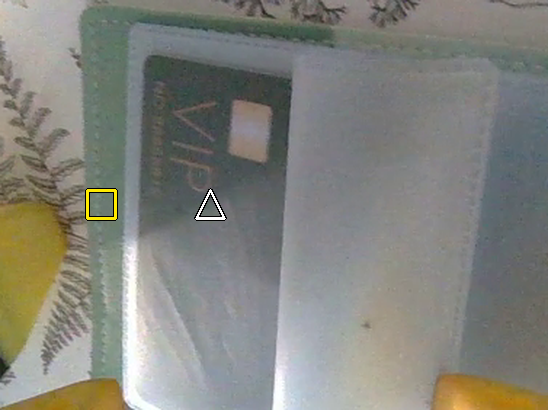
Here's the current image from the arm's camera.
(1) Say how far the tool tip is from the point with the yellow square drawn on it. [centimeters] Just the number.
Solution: 7.9
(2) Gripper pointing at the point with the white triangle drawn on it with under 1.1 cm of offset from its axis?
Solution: no
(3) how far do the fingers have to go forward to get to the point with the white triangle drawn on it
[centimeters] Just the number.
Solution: 3.6
